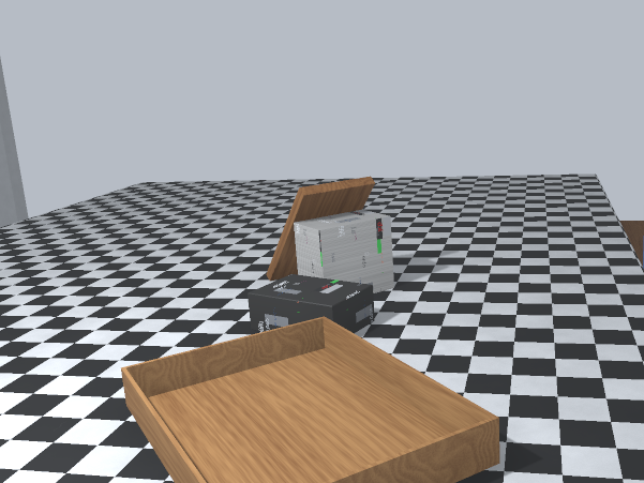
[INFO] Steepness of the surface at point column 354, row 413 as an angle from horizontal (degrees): 0 degrees
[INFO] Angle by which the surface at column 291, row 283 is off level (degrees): 0 degrees
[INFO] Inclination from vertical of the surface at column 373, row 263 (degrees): 0 degrees
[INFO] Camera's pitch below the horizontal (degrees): 14 degrees
